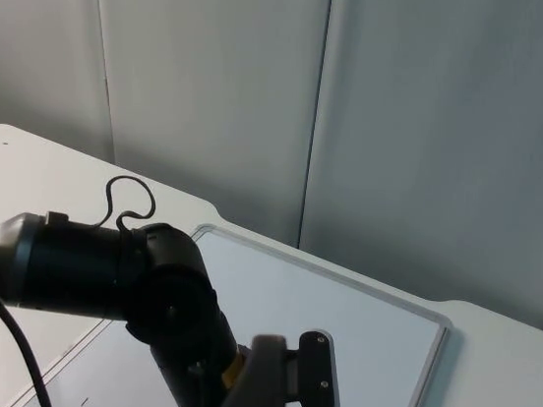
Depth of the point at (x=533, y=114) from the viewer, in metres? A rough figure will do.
0.70 m

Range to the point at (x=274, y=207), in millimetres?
983 mm

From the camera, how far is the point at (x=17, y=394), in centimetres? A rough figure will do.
66 cm

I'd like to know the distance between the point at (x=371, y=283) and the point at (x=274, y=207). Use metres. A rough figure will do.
0.22 m

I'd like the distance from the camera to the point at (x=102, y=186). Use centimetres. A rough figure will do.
100 cm

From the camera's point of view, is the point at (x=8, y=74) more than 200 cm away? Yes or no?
no

